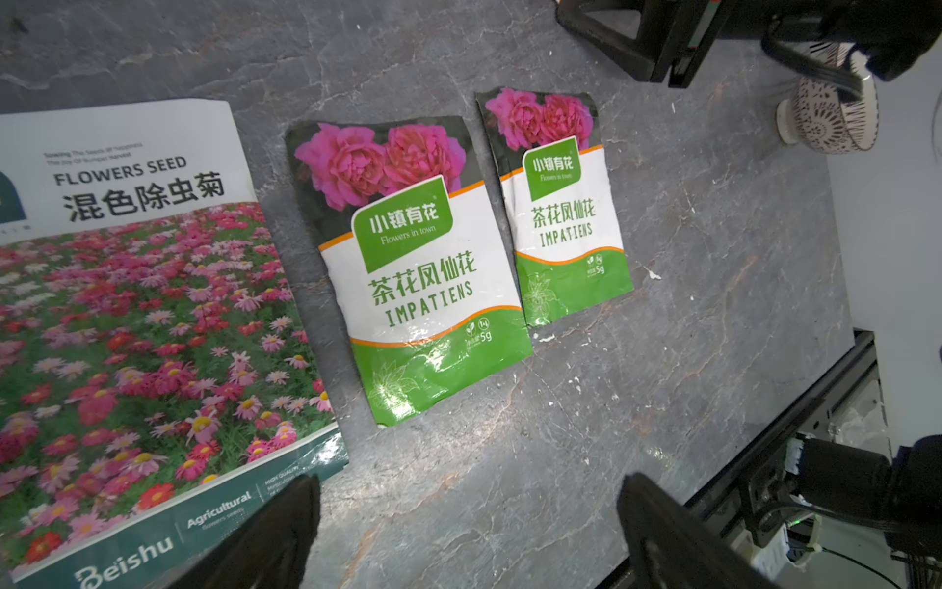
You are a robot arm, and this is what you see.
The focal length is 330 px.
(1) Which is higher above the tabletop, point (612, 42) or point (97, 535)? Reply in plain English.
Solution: Of point (612, 42) and point (97, 535), point (612, 42) is higher.
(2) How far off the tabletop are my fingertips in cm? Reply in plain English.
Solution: The tool tip's height over the tabletop is 9.3 cm.
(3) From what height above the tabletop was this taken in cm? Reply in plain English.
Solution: The lens's height over the tabletop is 18.1 cm.
